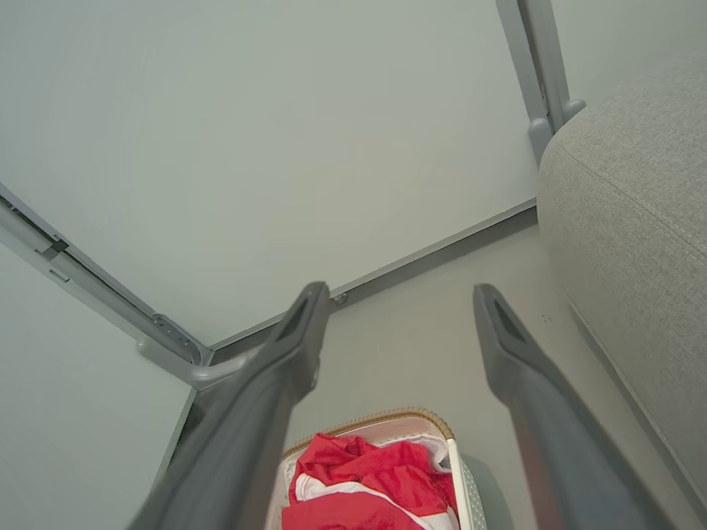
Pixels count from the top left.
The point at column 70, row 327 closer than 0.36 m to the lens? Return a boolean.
False
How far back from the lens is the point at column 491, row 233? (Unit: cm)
90 cm, roughly.
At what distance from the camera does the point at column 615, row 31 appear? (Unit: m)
It's roughly 0.60 m from the lens.
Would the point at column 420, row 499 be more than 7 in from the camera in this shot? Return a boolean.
True
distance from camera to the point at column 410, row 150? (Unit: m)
It's 0.73 m away.
